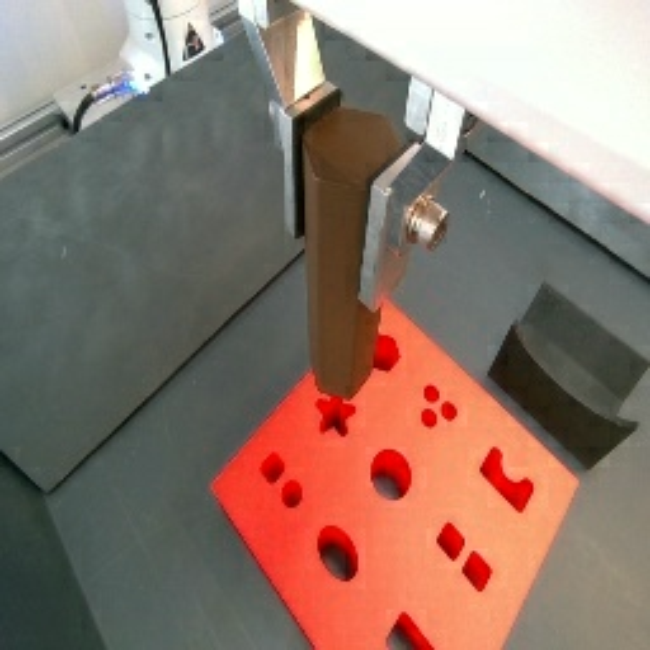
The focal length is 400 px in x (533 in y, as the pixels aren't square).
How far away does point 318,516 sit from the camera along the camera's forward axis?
1.093 ft

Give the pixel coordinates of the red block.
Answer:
(384,498)

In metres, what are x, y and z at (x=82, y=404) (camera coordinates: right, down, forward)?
(-0.233, 0.058, 0.392)

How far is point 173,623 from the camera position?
0.342 meters

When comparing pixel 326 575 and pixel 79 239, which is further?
pixel 79 239

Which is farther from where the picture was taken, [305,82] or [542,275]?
[542,275]

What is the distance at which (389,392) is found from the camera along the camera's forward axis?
383mm

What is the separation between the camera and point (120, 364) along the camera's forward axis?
0.412m

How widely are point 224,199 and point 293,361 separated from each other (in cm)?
16.4

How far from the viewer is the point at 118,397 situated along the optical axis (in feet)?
1.354

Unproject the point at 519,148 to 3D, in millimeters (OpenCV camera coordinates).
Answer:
(285, -190, 557)

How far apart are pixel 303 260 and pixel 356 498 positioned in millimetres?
262

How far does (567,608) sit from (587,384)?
179 mm

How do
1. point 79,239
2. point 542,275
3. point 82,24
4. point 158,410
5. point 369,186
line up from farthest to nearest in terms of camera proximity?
1. point 82,24
2. point 542,275
3. point 158,410
4. point 79,239
5. point 369,186

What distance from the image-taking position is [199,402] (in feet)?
1.433

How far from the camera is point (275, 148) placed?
495 mm

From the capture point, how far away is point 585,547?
0.363m

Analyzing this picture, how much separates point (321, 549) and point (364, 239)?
0.925 feet
